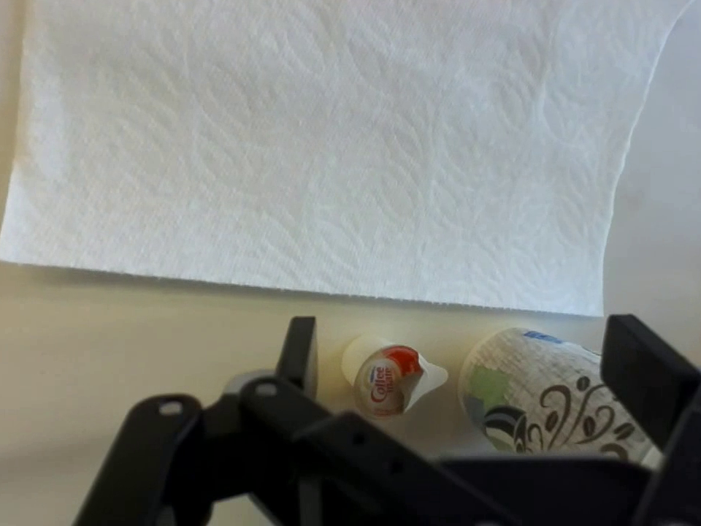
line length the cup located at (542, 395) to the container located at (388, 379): 7 cm.
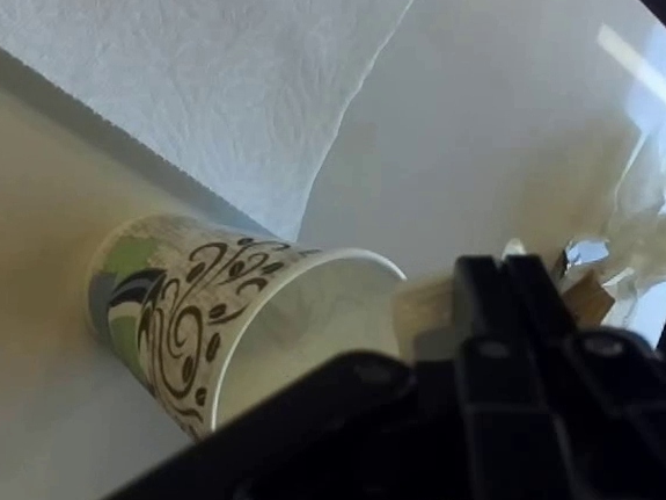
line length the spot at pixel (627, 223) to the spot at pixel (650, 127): 8 cm.
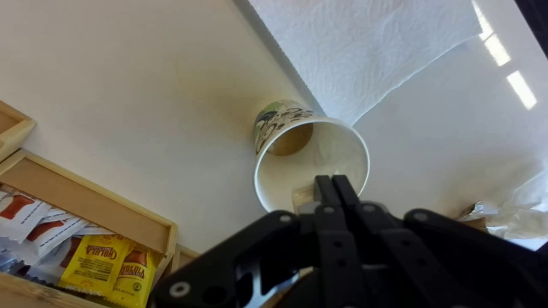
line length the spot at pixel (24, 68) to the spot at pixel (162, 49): 12 cm.
